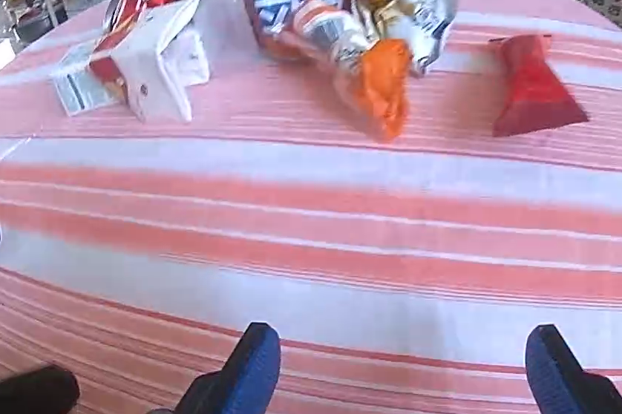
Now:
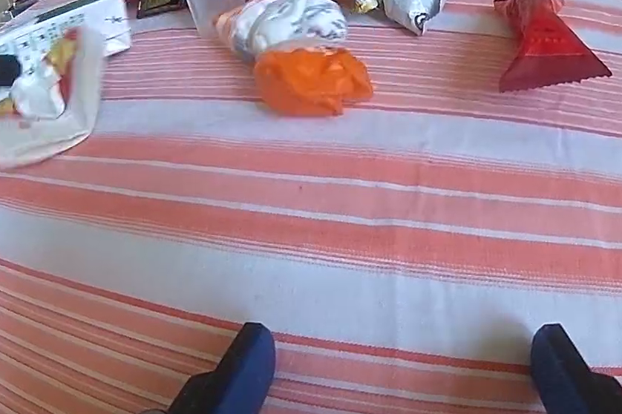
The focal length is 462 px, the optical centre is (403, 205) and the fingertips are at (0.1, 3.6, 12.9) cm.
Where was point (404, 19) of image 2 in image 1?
[408, 63]
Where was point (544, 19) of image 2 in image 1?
[532, 68]
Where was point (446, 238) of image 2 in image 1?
[444, 262]
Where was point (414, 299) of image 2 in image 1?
[414, 312]
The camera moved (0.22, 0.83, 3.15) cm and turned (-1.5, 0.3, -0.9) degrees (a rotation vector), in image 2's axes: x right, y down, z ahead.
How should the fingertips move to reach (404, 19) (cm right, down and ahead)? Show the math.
Match in image 1: (408, 63)
Lens distortion: too large to triangulate
Depth ≈ 24.6 cm
Right of the camera ≈ 0.1 cm
Down from the camera ≈ -10.5 cm
From the fingertips = (right, down, depth) - fingertips = (0.1, -10.5, 24.6) - (0.1, 3.6, 12.9) = (0.0, -14.1, 11.7) cm
Between the fingers? no
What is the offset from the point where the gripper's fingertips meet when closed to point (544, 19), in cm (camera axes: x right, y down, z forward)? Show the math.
Match in image 1: (532, 68)
Lens distortion: too large to triangulate
Depth ≈ 18.7 cm
Right of the camera ≈ 6.3 cm
Down from the camera ≈ -8.3 cm
From the fingertips = (right, down, depth) - fingertips = (6.3, -8.3, 18.7) - (0.1, 3.6, 12.9) = (6.2, -11.9, 5.8) cm
Between the fingers? no
